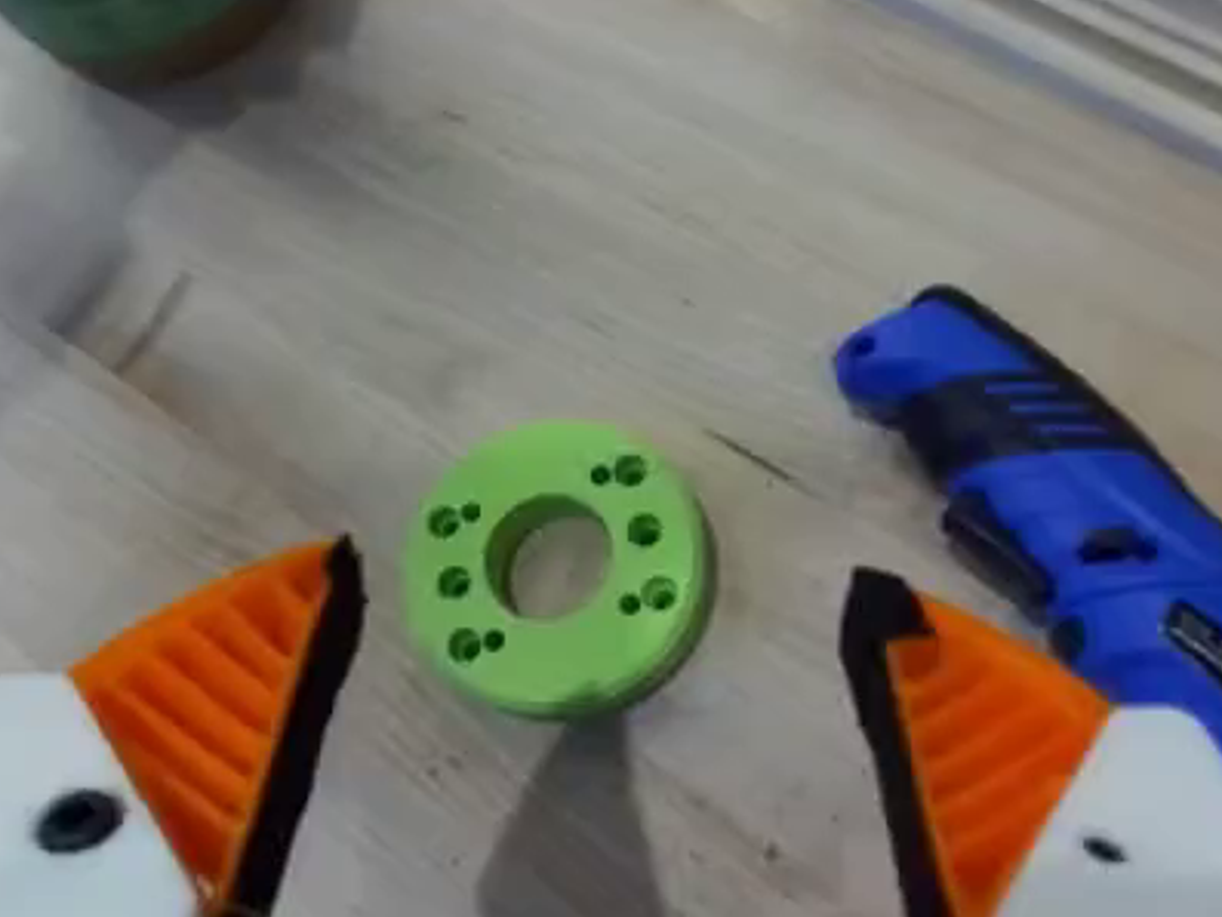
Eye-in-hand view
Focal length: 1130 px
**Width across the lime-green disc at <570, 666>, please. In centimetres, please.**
around 8.9 centimetres

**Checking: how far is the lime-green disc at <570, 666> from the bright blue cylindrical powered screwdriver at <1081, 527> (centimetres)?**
around 13.5 centimetres

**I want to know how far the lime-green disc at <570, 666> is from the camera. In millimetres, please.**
around 310 millimetres

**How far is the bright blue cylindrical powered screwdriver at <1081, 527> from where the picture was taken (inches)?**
around 10.7 inches

